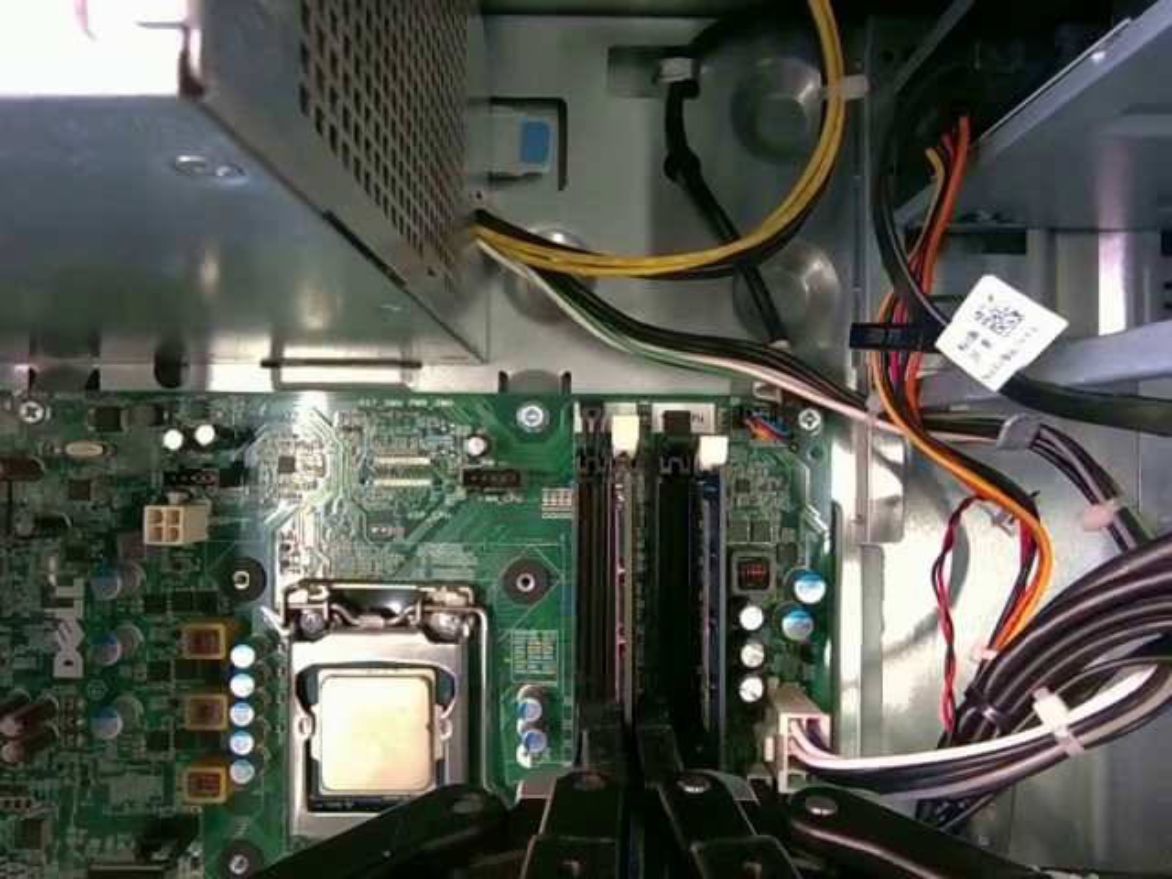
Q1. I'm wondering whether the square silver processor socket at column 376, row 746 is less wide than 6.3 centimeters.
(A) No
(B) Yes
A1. B

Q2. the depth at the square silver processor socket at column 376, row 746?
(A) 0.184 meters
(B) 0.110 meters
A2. A

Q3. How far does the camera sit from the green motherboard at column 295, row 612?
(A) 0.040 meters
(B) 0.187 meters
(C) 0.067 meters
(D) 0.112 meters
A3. B

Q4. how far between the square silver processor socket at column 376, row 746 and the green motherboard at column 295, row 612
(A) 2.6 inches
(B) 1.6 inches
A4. B

